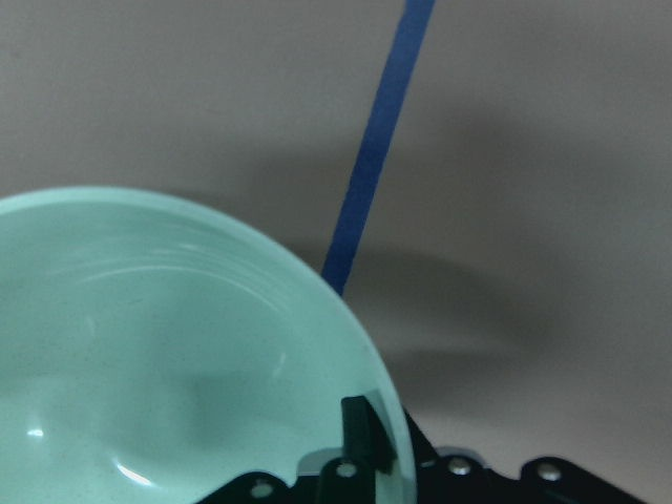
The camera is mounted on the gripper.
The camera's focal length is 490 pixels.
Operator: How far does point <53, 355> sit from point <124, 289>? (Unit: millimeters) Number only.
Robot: 34
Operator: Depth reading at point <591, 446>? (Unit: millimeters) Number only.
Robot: 194
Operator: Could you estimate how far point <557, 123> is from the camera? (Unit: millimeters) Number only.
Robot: 171
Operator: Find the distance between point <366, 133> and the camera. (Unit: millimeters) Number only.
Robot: 174
